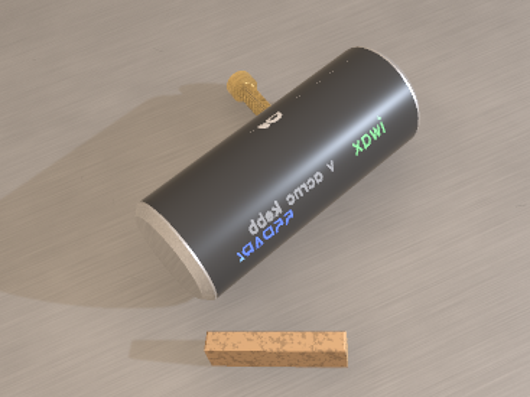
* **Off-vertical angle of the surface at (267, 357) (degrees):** 1
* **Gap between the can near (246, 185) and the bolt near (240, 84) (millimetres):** 18
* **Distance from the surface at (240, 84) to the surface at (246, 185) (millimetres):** 113
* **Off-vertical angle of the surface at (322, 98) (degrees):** 84
